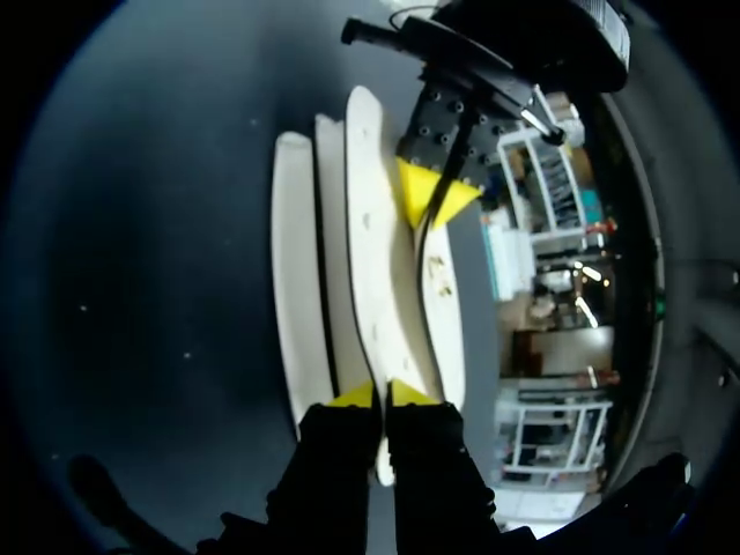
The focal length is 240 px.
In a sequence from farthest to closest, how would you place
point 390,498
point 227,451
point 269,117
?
point 390,498 > point 269,117 > point 227,451

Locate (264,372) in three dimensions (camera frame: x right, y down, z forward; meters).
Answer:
(-0.060, 0.043, 0.110)

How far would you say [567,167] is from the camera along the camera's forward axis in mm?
1802

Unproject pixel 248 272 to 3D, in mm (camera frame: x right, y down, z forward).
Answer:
(-67, -8, 110)

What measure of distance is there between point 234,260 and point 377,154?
91 millimetres

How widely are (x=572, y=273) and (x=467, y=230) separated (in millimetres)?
4114

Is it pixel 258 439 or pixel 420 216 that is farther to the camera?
pixel 420 216

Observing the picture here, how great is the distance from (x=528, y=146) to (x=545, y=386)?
2881 millimetres

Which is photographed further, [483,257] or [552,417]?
[552,417]

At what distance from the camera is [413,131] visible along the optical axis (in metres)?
0.109

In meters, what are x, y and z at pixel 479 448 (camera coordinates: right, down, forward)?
(0.193, 0.318, 0.383)

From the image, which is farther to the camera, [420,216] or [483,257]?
[483,257]

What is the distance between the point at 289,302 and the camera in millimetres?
123

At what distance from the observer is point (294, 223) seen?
12.9 centimetres

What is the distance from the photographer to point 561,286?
3.437 meters

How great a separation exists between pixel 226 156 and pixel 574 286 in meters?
4.655

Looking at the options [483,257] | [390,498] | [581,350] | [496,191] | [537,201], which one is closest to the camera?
[390,498]

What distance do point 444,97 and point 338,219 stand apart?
9.4cm

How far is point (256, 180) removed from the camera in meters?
0.114

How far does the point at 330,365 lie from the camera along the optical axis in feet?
0.430

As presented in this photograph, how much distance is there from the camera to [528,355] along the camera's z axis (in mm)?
3880

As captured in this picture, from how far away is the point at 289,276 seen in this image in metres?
0.125

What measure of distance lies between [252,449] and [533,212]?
296.5cm
